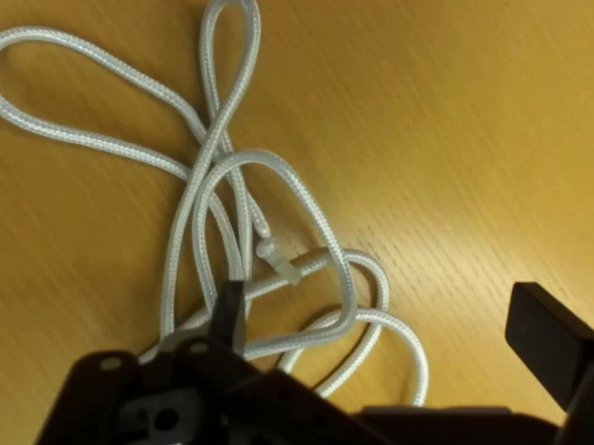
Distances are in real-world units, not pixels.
line length the spot at (65, 352) to the spot at (371, 226): 153mm
the spot at (487, 199) range from camera: 260mm
the spot at (65, 352) depth value: 215mm
est. distance the spot at (487, 199) to the spot at (55, 278): 214mm
distance from camera to the spot at (455, 424): 93mm
distance camera to the spot at (313, 102): 240mm
